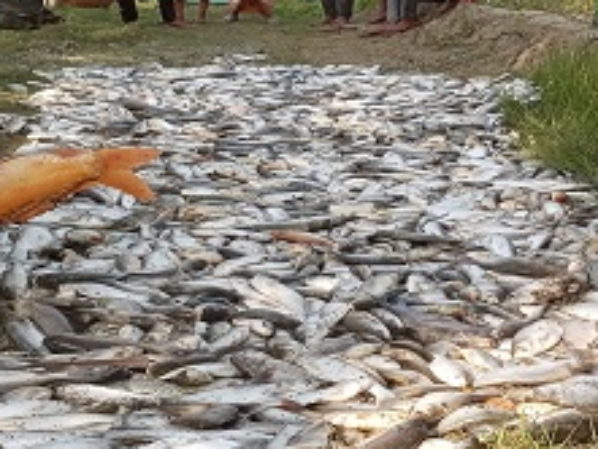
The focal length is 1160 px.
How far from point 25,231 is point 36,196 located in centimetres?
102

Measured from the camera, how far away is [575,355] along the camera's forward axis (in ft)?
11.8

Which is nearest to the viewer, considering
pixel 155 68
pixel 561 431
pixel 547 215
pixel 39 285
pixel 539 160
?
pixel 561 431

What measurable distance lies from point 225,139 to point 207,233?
237 cm

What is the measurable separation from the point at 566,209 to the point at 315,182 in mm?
1345

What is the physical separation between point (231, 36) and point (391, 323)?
10424mm

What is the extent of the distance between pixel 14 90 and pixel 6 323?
5.62 metres

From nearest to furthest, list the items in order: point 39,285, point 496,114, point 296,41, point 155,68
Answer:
1. point 39,285
2. point 496,114
3. point 155,68
4. point 296,41

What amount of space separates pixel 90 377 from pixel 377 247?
5.98 ft

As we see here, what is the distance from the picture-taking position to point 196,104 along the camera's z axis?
8723 mm

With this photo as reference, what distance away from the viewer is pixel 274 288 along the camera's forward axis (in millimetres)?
4216

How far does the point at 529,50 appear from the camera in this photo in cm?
1072

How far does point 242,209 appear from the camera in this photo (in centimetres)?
550

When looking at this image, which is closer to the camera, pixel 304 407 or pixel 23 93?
pixel 304 407

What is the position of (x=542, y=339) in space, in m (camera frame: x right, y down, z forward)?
(0.77, 0.36, 3.72)

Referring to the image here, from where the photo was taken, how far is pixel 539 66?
9.08m

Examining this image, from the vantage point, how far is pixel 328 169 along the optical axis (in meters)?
6.48

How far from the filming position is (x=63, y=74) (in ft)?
33.7

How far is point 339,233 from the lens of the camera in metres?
5.08

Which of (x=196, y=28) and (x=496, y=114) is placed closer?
(x=496, y=114)

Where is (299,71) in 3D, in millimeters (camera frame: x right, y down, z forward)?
(0, -1413, 10681)

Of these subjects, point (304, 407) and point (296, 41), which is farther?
point (296, 41)

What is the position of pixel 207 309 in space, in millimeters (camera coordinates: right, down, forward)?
(-312, 287, 3982)
